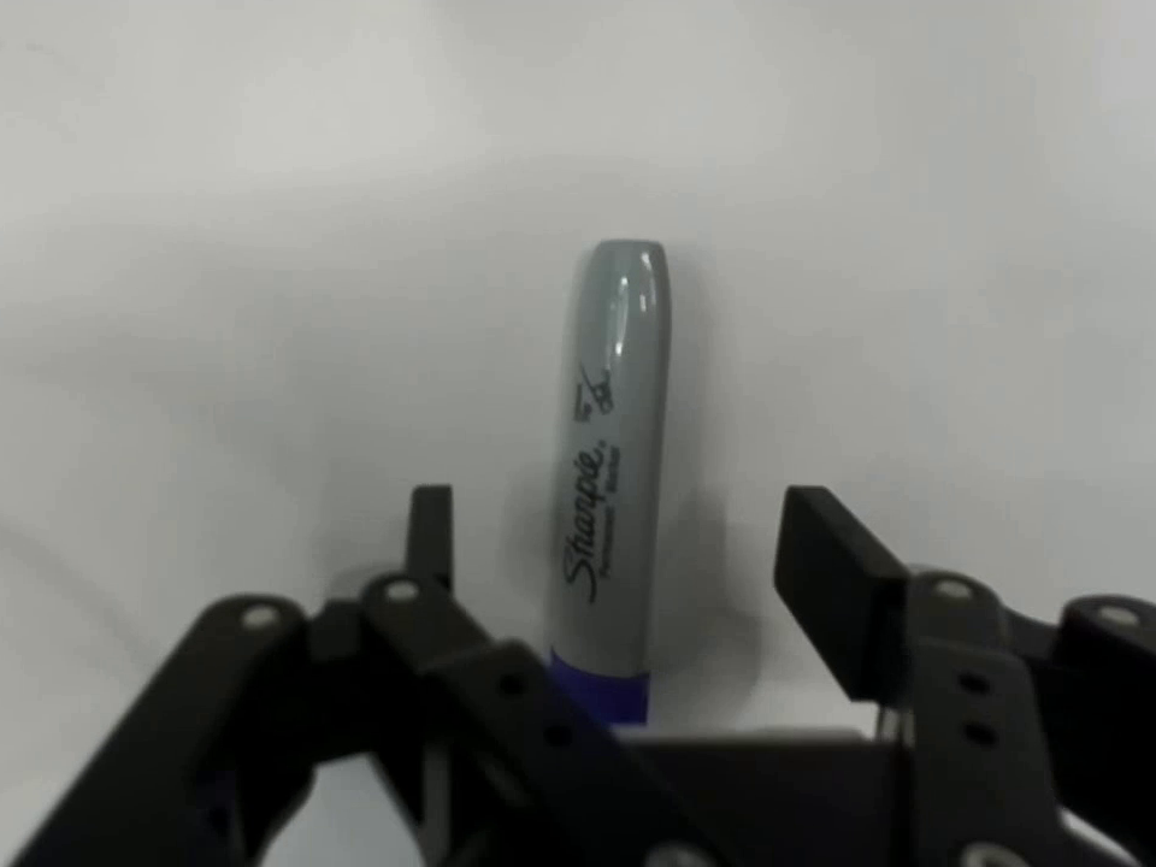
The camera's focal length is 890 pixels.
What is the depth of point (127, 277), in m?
0.17
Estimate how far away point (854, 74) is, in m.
0.18
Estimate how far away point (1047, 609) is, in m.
0.21
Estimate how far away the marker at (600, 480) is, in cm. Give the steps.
Physical span ≈ 2.1 cm
Edge pixels: (555, 477), (659, 484)
Span in pixels = sqrt((659 - 555)^2 + (484 - 477)^2) = 104 px
Distance = focal length * physical span / span in pixels = 890 * 2.1 / 104 = 18.0 cm
